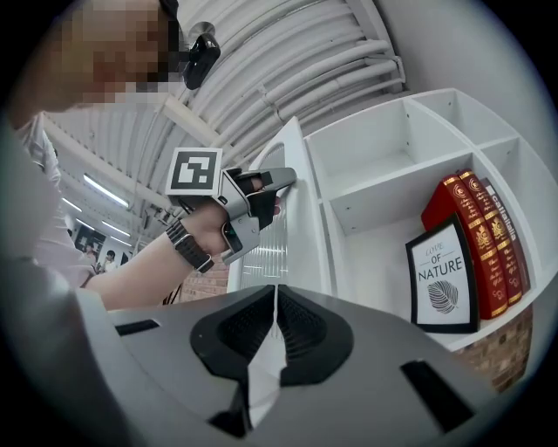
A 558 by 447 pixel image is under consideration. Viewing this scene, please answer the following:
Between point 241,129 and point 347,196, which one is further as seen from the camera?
point 241,129

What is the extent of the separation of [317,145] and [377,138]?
0.815 ft

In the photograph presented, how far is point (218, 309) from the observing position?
0.209 ft

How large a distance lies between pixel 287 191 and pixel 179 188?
0.574 ft

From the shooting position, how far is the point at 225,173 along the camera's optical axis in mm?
144

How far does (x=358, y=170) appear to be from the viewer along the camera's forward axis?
0.509 meters

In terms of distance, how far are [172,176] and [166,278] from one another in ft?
0.415

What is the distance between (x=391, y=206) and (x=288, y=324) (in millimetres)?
372

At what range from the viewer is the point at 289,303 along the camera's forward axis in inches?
3.41

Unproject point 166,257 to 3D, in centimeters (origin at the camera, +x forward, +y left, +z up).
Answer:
(13.0, 13.9, -4.3)

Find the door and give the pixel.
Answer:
(301, 219)

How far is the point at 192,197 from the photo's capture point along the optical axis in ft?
0.487

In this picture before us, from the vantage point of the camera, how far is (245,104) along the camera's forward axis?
102.9cm

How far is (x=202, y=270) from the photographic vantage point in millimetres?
155

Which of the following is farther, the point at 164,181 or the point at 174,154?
the point at 164,181

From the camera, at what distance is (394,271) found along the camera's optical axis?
307 mm

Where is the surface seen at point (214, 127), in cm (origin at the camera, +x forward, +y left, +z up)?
(120.8, 71.7, 106.5)

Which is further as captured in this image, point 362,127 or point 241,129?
point 241,129
